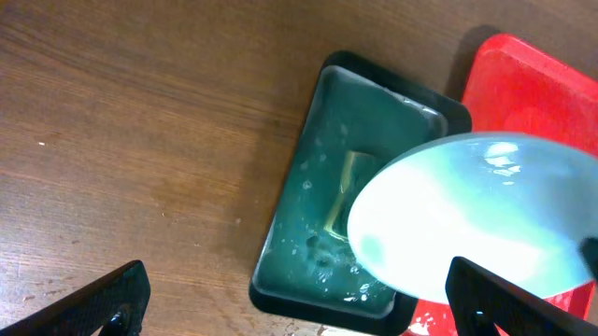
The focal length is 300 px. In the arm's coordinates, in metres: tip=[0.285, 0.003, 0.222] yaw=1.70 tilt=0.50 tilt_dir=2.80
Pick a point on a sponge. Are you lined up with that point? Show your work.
Sponge: at (346, 191)
Going straight down, the gripper lands at: (245, 197)
Gap right in the picture ≈ 0.111 m
Gap up in the picture ≈ 0.007 m
Picture right, in the arm's axes = (cos(yaw), sin(yaw)) = (cos(1.70), sin(1.70)) = (-0.129, 0.992)
Picture up, in the arm's axes = (-sin(yaw), cos(yaw)) = (-0.992, -0.129)
Move = gap right · picture right + gap up · picture up = 0.111 · (-0.129, 0.992) + 0.007 · (-0.992, -0.129) = (-0.021, 0.109) m
Goal = tip + move = (0.285, 0.003) + (-0.021, 0.109) = (0.264, 0.112) m
Distance to move = √((-0.021)² + 0.109²) = 0.111 m
Lined up (within 0.02 m)? 0.111 ≥ 0.02, so no
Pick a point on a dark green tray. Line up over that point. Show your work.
Dark green tray: at (308, 244)
Going straight down, the gripper lands at: (245, 197)
Gap right in the picture ≈ 0.071 m
Gap up in the picture ≈ -0.054 m
Picture right, in the arm's axes = (cos(yaw), sin(yaw)) = (cos(1.70), sin(1.70)) = (-0.129, 0.992)
Picture up, in the arm's axes = (-sin(yaw), cos(yaw)) = (-0.992, -0.129)
Move = gap right · picture right + gap up · picture up = 0.071 · (-0.129, 0.992) + (-0.054) · (-0.992, -0.129) = (0.044, 0.077) m
Goal = tip + move = (0.285, 0.003) + (0.044, 0.077) = (0.329, 0.080) m
Distance to move = √(0.044² + 0.077²) = 0.089 m
Lined up to begin with (within 0.02 m)? 0.089 ≥ 0.02, so no
